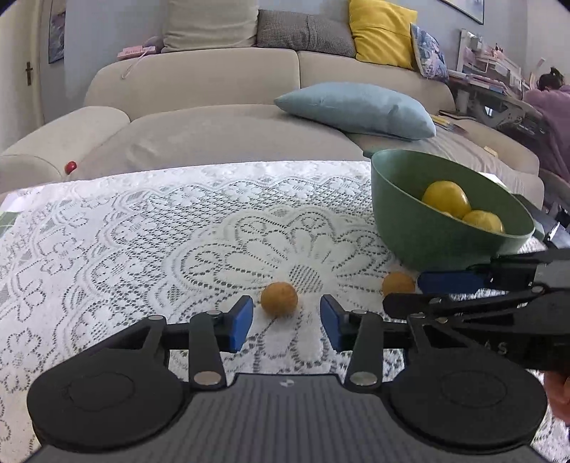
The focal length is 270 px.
For a two-finger grasp, how wide is the small round brown fruit near (280, 299)?
[A] 59 mm
[B] 6 mm
[C] 27 mm
[D] 13 mm
Answer:
C
Distance from the small round brown fruit near (280, 299) to the blue cushion near (355, 108)?
[A] 1249 mm
[B] 620 mm
Answer:
B
